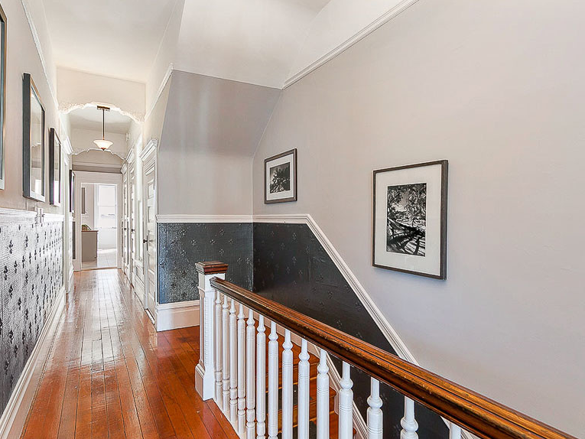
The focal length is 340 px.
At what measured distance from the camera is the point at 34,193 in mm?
2095

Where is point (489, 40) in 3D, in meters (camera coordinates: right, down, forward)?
(0.89, -0.82, 1.61)

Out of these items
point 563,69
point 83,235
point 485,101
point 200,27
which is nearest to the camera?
point 563,69

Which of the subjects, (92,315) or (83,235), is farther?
(83,235)

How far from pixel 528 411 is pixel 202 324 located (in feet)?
5.93

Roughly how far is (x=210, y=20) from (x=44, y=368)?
119 inches

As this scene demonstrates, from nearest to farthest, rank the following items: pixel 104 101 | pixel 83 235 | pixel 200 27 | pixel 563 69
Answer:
pixel 563 69
pixel 200 27
pixel 104 101
pixel 83 235

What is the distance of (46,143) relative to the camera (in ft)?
8.95

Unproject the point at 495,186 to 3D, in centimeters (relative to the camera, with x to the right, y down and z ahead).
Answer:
(91, -15, 159)

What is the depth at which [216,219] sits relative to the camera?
3806 mm

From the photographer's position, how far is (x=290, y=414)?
1445mm

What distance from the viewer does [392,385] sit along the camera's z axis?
36.4 inches

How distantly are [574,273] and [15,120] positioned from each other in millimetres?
2658

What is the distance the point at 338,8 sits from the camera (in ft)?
8.31

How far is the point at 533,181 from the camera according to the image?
4.80 feet

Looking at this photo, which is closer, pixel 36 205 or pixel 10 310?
pixel 10 310

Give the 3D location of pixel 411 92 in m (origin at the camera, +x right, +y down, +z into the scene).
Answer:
(0.66, -0.71, 1.98)

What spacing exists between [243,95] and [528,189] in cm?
248

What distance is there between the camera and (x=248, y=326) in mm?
1761

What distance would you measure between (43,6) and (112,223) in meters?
11.0

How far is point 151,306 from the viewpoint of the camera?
4.01 meters

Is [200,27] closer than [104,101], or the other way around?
[200,27]

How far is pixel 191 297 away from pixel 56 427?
190 centimetres
